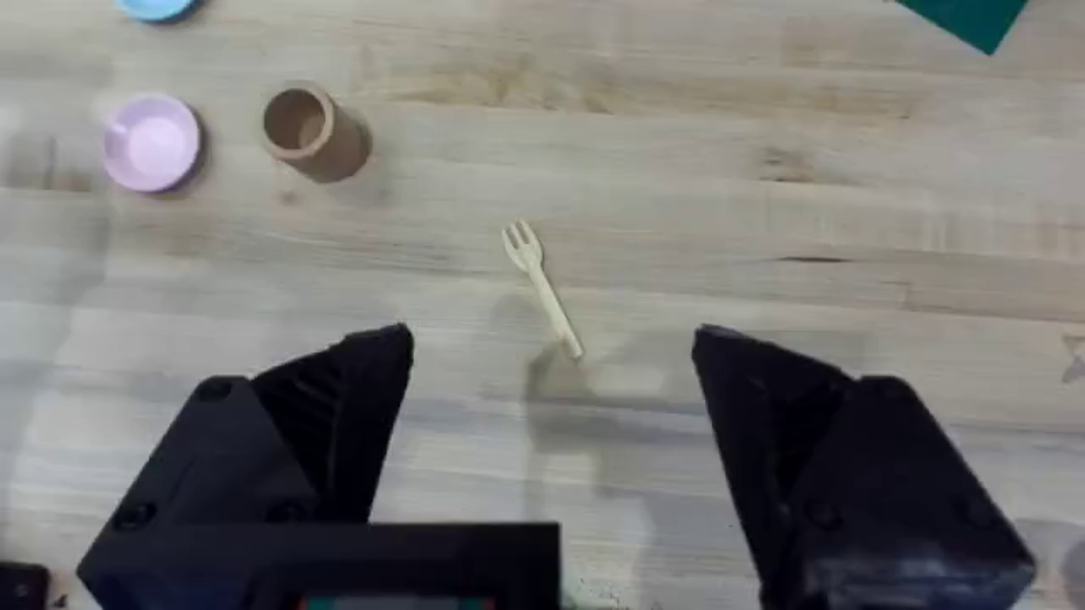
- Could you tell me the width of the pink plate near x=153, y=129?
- 78 millimeters
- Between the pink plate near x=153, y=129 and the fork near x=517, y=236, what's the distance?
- 305 millimeters
